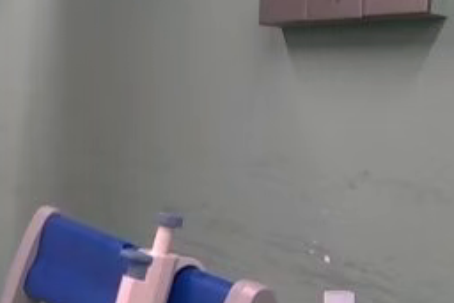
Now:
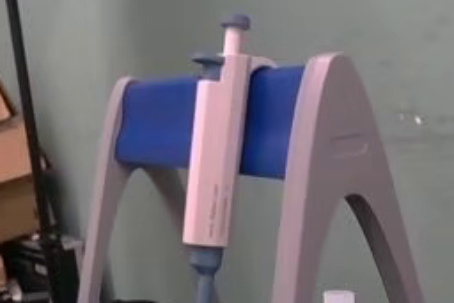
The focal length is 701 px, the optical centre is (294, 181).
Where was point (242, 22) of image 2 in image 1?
[173, 222]
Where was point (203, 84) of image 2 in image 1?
[127, 280]
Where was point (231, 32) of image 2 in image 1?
[162, 231]
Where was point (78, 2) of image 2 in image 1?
[7, 45]
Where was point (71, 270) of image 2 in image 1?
out of view
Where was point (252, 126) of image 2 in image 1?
out of view
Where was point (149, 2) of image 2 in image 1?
[81, 69]
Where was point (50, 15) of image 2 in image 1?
out of view
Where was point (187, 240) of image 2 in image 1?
out of view
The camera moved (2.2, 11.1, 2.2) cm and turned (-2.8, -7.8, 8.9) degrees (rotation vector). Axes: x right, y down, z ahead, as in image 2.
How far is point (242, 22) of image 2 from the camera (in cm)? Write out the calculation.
In image 1: (173, 222)
Lens distortion: small
With the camera's turn undone = (173, 222) rotated by (2.8, 7.8, -8.9) degrees = (274, 198)
Shift in y = 198 - 22 = 176 px
Pixels from centre = 198 - 181 = 17 px
Depth = (focal length · move down - pixels from centre · move ahead) / shift = (701 · 11.1 - 17 · 2.2) / 176 = (7781.1 - 37.4) / 176 = 7743.7 / 176 = 44.0 cm
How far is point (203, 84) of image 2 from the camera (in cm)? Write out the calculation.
In image 1: (127, 280)
Lens distortion: small
With the camera's turn undone = (127, 280) rotated by (2.8, 7.8, -8.9) degrees = (240, 260)
Shift in y = 260 - 84 = 176 px
Pixels from centre = 260 - 181 = 79 px
Depth = (focal length · move down - pixels from centre · move ahead) / shift = (701 · 11.1 - 79 · 2.2) / 176 = (7781.1 - 173.8) / 176 = 7607.3 / 176 = 43.2 cm
